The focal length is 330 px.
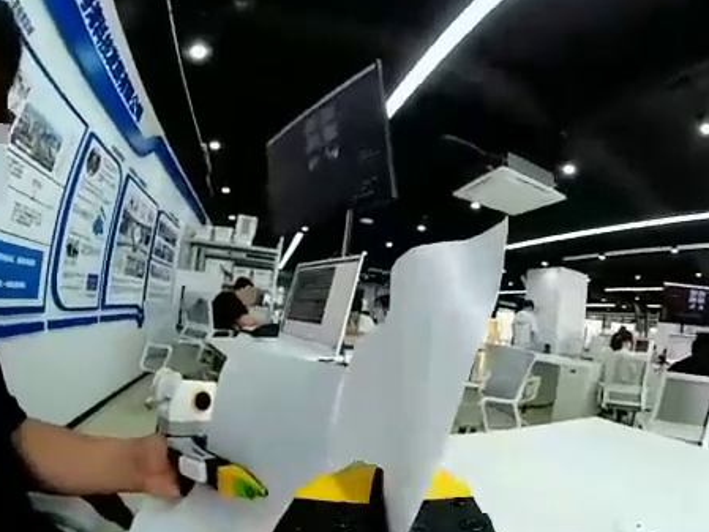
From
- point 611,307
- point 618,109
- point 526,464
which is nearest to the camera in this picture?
point 526,464

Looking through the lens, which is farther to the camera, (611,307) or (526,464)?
(611,307)

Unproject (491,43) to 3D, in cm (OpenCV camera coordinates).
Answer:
(89.6, -161.8, 180.8)

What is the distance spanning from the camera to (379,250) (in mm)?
5716

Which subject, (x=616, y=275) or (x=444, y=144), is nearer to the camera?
(x=444, y=144)

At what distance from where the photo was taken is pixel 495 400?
1.961 meters

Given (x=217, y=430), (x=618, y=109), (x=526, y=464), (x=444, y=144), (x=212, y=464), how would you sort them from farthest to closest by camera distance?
1. (x=444, y=144)
2. (x=618, y=109)
3. (x=526, y=464)
4. (x=217, y=430)
5. (x=212, y=464)

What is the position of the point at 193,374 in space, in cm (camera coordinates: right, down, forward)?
(-138.3, 86.7, 246.7)

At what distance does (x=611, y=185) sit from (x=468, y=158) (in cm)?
171.9

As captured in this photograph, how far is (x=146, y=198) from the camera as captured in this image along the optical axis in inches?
105.81

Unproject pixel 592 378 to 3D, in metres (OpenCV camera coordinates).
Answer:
(2.466, 1.084, 2.643)

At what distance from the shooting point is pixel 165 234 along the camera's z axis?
3.459 metres

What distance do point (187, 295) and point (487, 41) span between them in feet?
14.181

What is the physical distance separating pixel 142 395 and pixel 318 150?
2.851 metres

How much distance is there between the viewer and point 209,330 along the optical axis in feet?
10.525

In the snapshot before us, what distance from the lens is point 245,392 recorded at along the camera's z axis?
305mm

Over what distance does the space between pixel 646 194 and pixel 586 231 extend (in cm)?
120.5

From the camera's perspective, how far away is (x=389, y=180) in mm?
690

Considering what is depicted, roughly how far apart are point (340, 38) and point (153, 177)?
210.8cm

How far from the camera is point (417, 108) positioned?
108.37 inches

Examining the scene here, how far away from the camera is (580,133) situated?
2355mm

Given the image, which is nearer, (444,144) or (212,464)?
(212,464)

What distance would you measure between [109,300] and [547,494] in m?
2.914
